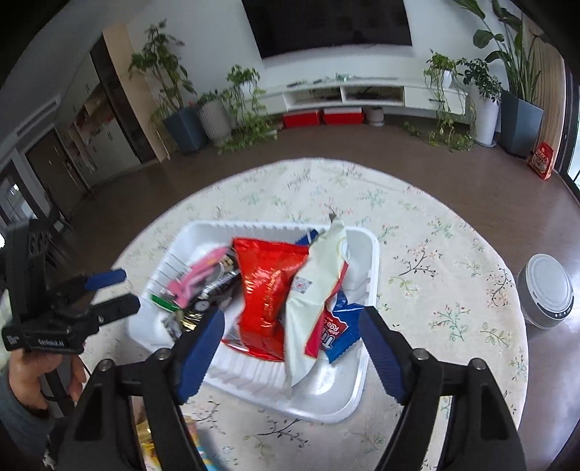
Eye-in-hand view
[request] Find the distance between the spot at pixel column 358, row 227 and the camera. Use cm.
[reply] approx. 24.2 centimeters
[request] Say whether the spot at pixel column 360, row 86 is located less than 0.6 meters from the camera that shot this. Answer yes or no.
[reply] no
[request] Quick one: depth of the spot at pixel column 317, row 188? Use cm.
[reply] approx. 35.3 centimeters
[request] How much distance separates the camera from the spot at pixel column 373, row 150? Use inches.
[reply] approx. 51.6 inches
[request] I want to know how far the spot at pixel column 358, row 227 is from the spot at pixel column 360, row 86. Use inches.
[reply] approx. 74.3 inches
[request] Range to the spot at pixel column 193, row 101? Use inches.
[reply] approx. 71.2 inches
